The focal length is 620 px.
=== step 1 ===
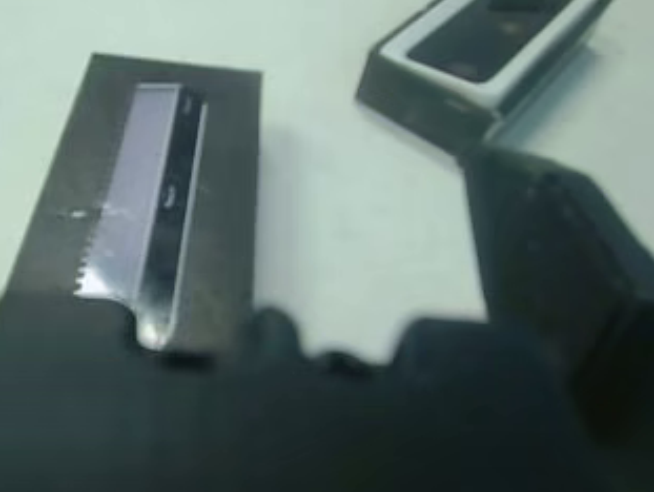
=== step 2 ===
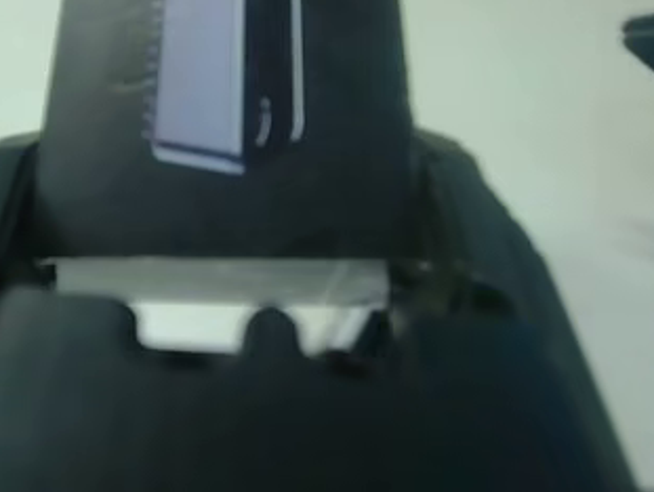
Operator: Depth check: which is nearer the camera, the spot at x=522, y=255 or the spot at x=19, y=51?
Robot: The spot at x=522, y=255
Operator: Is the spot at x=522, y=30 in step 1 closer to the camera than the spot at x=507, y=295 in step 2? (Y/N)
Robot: N
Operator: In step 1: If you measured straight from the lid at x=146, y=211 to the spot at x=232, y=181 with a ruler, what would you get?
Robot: 2.4 centimetres
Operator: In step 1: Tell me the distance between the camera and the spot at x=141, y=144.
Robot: 15.7 centimetres
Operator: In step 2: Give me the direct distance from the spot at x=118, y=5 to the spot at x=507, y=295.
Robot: 7.4 centimetres
